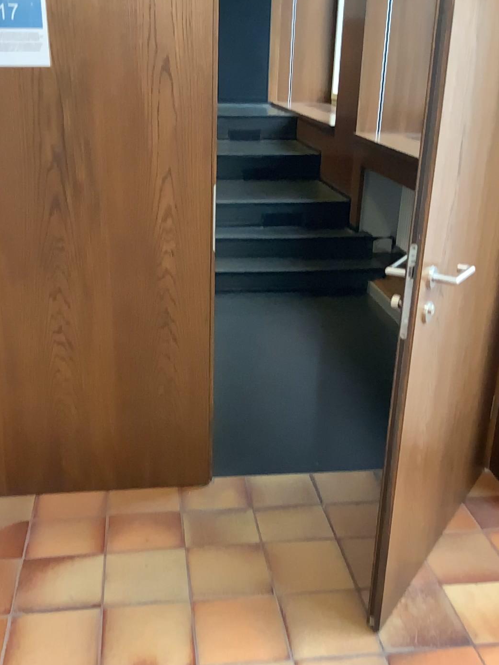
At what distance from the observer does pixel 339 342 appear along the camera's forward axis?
13.2 feet

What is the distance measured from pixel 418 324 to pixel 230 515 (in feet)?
3.71

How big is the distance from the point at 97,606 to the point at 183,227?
1.17 meters

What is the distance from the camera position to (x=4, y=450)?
264cm

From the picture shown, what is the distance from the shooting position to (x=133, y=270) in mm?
2496

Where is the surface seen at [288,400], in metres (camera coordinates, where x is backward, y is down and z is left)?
(-3.46, 0.31, -0.18)

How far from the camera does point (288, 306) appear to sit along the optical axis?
4619mm

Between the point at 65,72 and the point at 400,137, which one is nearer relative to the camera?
the point at 400,137

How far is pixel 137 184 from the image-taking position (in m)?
2.40

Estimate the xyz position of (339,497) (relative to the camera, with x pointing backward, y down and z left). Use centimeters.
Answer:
(-276, 60, -32)

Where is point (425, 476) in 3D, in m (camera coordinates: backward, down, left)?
(-2.20, 0.41, -0.51)

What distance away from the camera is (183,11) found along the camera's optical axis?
2232mm

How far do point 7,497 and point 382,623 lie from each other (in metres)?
1.35

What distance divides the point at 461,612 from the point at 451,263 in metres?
1.00

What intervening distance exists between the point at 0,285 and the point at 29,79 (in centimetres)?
64

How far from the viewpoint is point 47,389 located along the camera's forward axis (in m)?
2.59

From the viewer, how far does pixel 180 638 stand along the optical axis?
80.5 inches

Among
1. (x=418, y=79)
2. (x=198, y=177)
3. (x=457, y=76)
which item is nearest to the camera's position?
(x=418, y=79)

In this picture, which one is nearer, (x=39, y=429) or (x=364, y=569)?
(x=364, y=569)

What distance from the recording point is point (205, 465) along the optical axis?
2779 mm

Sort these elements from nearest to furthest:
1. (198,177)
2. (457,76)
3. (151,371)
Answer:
(457,76), (198,177), (151,371)

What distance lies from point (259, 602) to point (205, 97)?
1.50m
